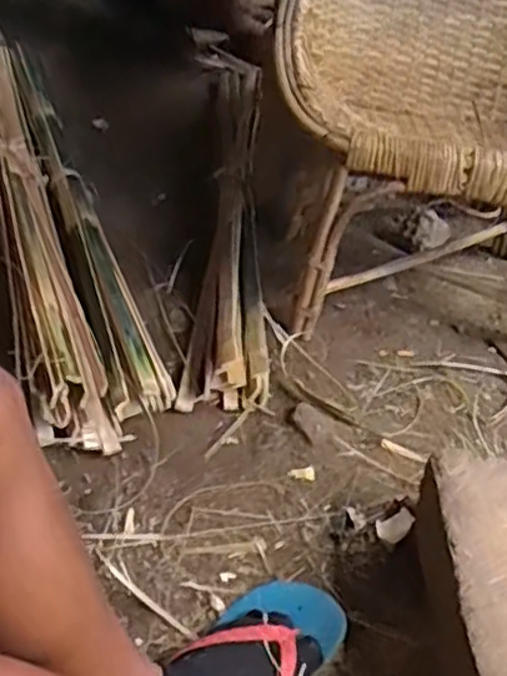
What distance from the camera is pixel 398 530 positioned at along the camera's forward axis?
2.887 ft

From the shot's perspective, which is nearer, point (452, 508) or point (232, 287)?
point (452, 508)

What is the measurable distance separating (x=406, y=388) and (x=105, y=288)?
49.8cm

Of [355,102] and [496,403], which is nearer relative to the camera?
[496,403]

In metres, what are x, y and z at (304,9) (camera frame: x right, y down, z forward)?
(0.077, -0.500, 1.169)

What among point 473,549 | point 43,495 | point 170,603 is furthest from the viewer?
point 170,603

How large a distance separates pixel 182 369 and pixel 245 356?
4.28 inches

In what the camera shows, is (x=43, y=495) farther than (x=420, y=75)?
No

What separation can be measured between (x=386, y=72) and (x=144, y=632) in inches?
37.97

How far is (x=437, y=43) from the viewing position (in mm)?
1307

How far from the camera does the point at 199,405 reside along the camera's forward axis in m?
1.04

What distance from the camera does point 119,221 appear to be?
1.45 metres

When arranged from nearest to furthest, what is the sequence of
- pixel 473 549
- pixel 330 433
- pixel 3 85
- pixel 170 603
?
pixel 473 549 < pixel 170 603 < pixel 330 433 < pixel 3 85

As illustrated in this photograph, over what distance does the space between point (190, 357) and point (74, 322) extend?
17.8 cm

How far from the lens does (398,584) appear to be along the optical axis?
812 mm

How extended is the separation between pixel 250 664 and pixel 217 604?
11.3 centimetres

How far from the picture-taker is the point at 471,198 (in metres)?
1.06

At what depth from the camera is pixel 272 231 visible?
1511 millimetres

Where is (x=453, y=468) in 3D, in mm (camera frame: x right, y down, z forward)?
(206, 134, 787)

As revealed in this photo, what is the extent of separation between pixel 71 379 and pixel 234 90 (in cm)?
141.1

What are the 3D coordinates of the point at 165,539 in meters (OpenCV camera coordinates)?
(-0.100, 0.229, 0.880)

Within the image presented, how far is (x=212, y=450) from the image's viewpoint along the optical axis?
0.98 metres

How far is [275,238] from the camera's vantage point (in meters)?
1.51
